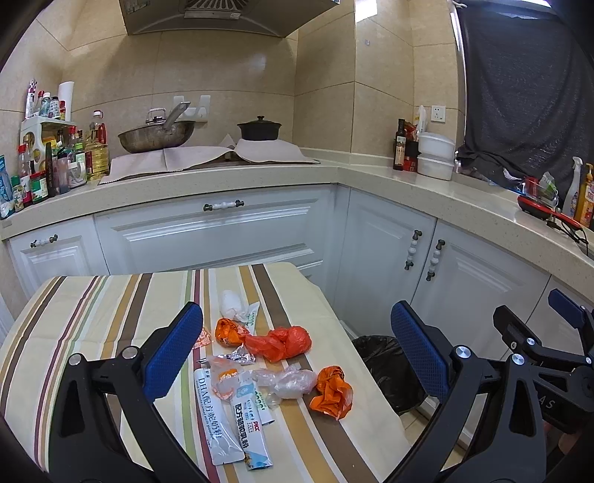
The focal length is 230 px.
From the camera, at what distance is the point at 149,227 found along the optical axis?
1.793 feet

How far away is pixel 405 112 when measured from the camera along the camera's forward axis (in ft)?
3.151

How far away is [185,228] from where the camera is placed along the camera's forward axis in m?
0.603

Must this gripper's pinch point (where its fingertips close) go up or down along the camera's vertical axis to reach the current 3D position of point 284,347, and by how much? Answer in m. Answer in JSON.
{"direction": "down", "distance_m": 0.116}

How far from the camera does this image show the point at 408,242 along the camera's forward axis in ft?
1.983

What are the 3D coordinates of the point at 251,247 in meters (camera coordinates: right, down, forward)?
(-0.152, 0.022, 0.742)

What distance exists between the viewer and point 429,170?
0.848m

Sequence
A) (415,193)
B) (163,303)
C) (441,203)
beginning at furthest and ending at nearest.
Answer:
(415,193) > (441,203) > (163,303)

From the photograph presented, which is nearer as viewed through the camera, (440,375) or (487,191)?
(440,375)

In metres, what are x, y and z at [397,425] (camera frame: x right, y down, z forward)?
(0.129, 0.239, 0.203)

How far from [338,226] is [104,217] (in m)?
0.795

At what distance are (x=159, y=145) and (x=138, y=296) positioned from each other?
0.514 m

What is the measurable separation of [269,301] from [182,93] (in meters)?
1.067

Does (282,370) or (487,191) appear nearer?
(282,370)

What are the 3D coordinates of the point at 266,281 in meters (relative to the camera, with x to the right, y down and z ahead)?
(-0.069, 0.092, 0.501)

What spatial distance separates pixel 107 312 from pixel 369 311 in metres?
0.811

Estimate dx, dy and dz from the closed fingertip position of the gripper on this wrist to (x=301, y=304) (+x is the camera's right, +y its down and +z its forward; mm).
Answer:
(8, 91, 306)

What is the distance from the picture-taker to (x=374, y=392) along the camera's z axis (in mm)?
256

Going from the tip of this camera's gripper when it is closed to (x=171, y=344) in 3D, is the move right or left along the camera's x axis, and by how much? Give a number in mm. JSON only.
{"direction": "left", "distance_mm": 53}

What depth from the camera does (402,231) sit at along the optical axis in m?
0.617

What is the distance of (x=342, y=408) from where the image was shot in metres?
0.201

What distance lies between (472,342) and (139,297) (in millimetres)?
828

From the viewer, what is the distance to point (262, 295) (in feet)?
1.500

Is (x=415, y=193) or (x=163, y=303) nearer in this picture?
(x=163, y=303)

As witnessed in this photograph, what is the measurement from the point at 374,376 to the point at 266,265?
1.562 feet

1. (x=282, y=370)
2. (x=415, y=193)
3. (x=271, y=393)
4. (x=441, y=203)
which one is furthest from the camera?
(x=415, y=193)

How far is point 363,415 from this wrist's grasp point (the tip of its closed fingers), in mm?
227
